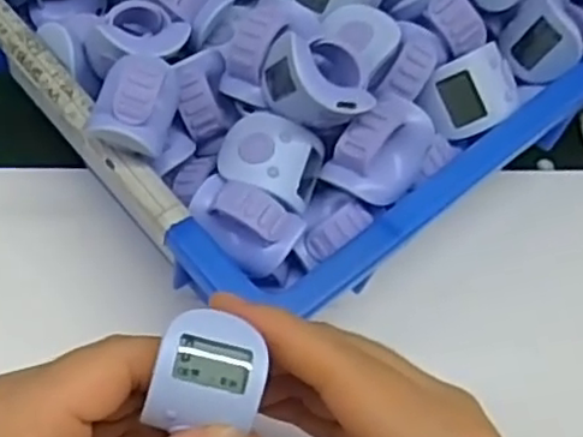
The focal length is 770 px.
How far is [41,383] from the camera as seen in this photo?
20.7 centimetres

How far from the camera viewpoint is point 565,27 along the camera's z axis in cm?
34.9

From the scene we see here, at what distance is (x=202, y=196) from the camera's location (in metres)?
0.294

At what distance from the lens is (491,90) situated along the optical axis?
336mm

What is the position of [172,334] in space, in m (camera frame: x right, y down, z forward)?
(-0.034, 0.033, 0.214)

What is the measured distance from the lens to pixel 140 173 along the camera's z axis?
28.5 cm

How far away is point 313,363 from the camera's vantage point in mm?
224

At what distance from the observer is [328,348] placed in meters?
0.225

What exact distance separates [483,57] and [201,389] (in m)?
0.192

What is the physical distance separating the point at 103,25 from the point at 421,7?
127 mm

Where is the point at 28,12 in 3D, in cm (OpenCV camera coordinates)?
(-12.5, -9.9, 35.0)

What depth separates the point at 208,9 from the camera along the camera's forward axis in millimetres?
325

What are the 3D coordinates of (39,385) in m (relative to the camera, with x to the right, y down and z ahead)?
(-0.071, 0.048, 0.207)

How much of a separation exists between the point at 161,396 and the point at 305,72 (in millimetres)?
131

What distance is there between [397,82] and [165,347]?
0.535 feet

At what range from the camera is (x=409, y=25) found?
0.333m
